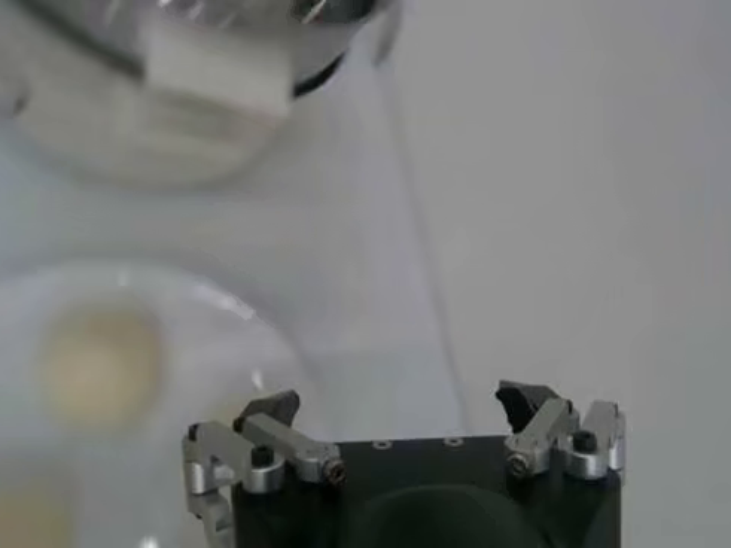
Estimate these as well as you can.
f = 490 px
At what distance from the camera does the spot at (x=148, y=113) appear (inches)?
12.1
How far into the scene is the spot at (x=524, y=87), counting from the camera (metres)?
0.537
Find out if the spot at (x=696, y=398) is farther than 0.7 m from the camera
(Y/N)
N
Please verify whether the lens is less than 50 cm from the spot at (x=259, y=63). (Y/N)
Y
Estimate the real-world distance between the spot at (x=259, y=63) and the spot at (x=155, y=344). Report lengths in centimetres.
22.0
